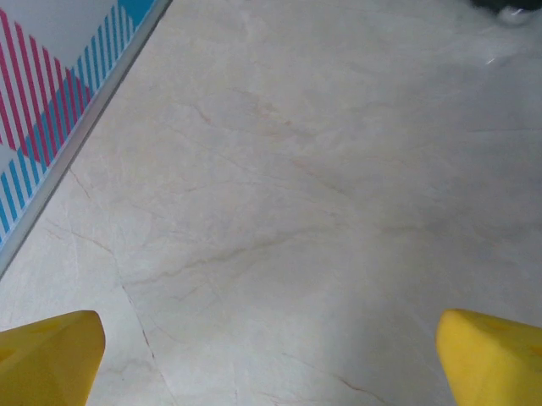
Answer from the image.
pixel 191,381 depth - 18 centimetres
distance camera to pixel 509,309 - 16 centimetres
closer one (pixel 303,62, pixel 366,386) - pixel 366,386
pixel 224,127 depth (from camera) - 23 centimetres
